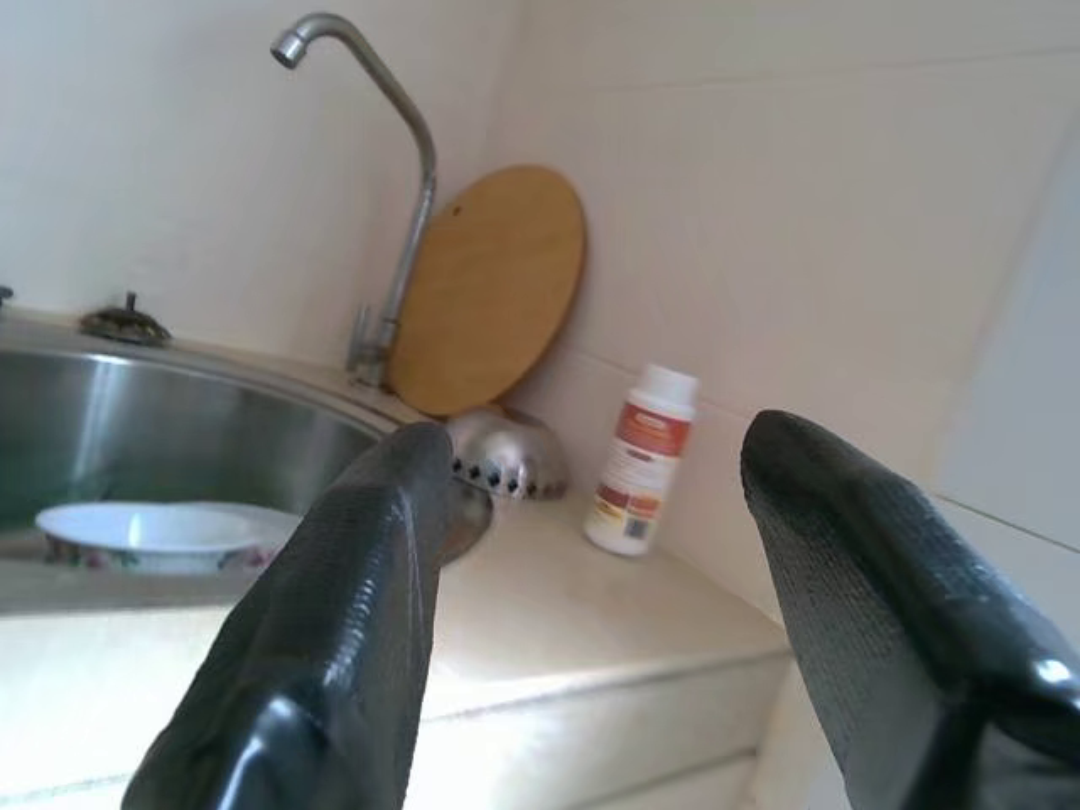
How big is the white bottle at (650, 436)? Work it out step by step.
Real span ≈ 13.2 cm
Edges: (612, 552), (672, 370)
Span in pixels = √((672 - 612)² + (552 - 370)²) = 192 px
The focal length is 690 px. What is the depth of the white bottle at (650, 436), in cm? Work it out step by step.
Distance from the camera = focal length × real span / span in pixels = 690 × 13.2 / 192 = 47.4 cm
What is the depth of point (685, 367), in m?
0.543
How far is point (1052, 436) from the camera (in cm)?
34.5
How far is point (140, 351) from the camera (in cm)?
58.6
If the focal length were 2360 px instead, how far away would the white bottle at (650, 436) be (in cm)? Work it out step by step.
Distance from the camera = focal length × real span / span in pixels = 2360 × 13.2 / 192 = 162.2 cm
